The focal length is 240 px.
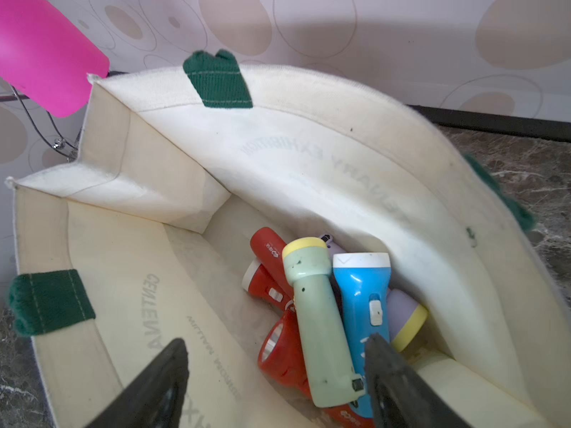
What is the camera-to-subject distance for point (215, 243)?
0.348 m

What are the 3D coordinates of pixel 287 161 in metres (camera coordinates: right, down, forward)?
(0.001, -0.041, 0.199)

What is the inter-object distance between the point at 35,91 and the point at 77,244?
0.149 metres

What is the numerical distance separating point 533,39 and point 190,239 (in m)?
0.424

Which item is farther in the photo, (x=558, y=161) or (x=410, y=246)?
(x=558, y=161)

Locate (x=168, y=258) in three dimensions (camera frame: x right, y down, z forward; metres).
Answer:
(-0.132, 0.047, 0.264)

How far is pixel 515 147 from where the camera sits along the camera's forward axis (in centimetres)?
29.4

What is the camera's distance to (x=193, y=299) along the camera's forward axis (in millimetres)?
250

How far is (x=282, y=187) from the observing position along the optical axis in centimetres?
24.8

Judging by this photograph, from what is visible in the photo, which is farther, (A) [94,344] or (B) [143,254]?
(B) [143,254]

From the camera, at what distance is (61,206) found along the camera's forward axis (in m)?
0.177

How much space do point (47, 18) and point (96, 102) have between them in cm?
12.5

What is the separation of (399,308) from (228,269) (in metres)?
0.212

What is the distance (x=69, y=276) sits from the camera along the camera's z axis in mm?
166

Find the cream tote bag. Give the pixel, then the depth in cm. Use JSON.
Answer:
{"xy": [304, 84], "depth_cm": 13.2}

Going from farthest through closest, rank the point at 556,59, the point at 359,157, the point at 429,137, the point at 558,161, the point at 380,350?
the point at 558,161
the point at 556,59
the point at 359,157
the point at 429,137
the point at 380,350

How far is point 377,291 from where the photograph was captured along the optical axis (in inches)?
7.64

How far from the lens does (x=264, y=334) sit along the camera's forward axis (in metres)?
0.276
